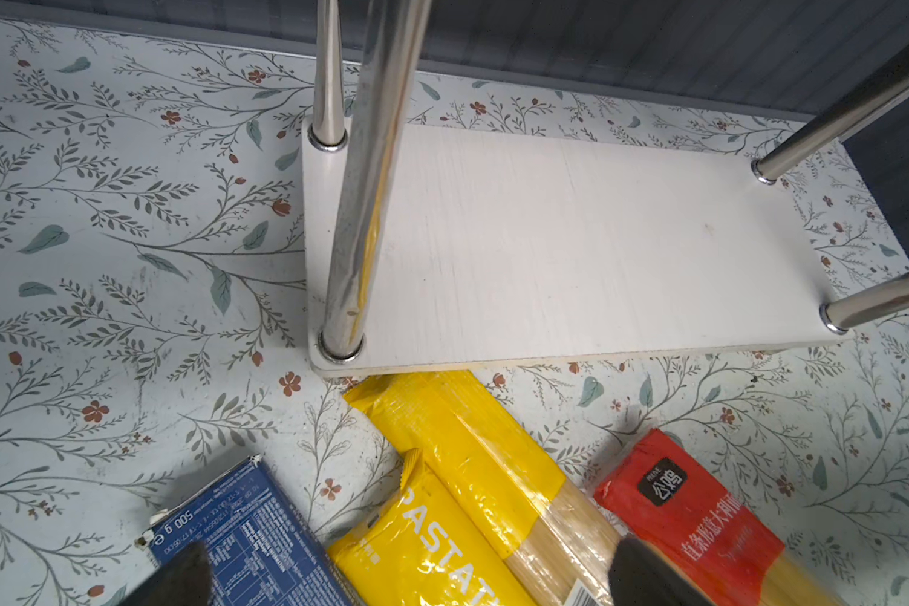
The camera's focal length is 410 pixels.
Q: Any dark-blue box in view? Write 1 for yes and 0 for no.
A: 1
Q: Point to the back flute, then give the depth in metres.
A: no back flute in view
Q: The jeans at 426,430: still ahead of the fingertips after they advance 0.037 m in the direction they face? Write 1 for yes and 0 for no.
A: not in view
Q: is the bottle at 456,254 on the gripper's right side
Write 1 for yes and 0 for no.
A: not in the image
